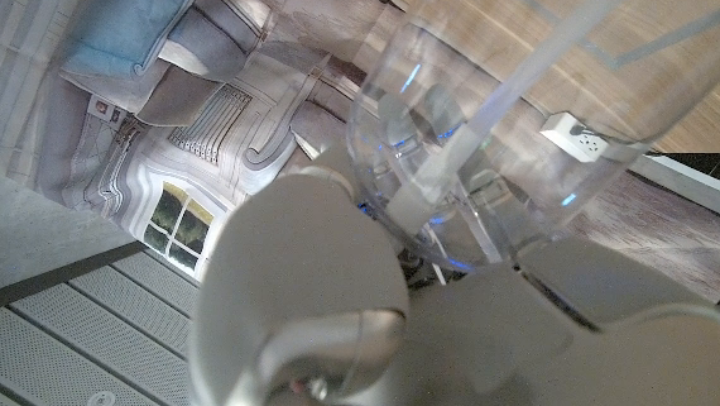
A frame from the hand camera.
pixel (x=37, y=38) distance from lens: 73.0 cm
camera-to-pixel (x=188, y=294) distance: 159.6 cm
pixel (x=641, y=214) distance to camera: 62.9 cm
